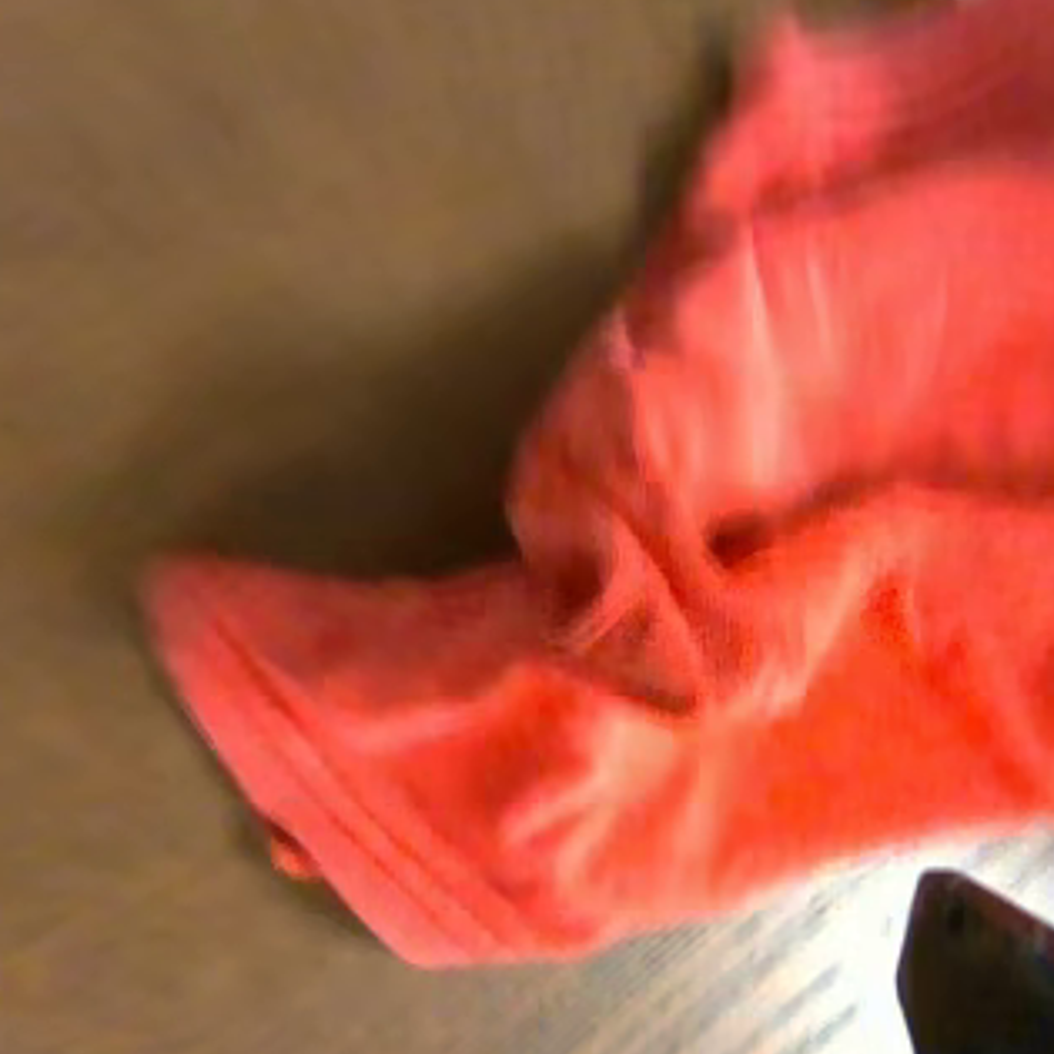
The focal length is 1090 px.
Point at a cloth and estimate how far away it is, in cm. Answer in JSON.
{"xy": [1008, 493], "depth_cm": 25.0}
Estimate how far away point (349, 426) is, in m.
0.22
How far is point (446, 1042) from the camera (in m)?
0.20
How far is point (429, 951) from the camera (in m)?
0.20
